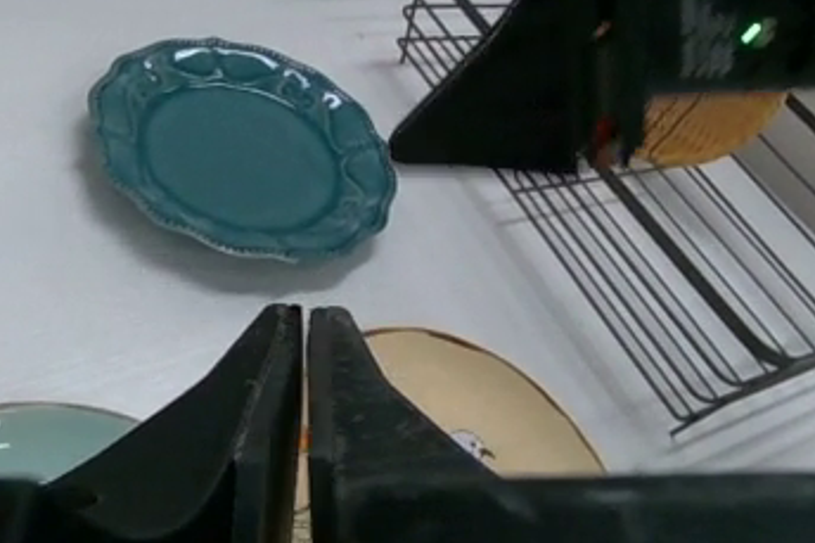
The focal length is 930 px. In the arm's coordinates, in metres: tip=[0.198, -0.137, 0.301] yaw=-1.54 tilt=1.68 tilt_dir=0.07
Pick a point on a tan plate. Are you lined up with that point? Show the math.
Tan plate: pixel (470, 394)
Where the gripper would land if lowered straight down: below the image
Offset right in the image ≈ 0.182 m
Offset up in the image ≈ 0.211 m
Image right, in the arm's axes = (cos(yaw), sin(yaw)) = (cos(-1.54), sin(-1.54)) = (0.031, -1.000)
Image up, in the arm's axes = (-sin(yaw), cos(yaw)) = (1.000, 0.031)
Move = offset right × image right + offset up × image up = 0.182 × (0.031, -1.000) + 0.211 × (1.000, 0.031) = (0.217, -0.175) m
New position = tip + move = (0.198, -0.137) + (0.217, -0.175) = (0.415, -0.312) m
Distance to move = √(0.217² + (-0.175)²) = 0.279 m
Lined up (within 0.02 m)? 0.279 ≥ 0.02, so no
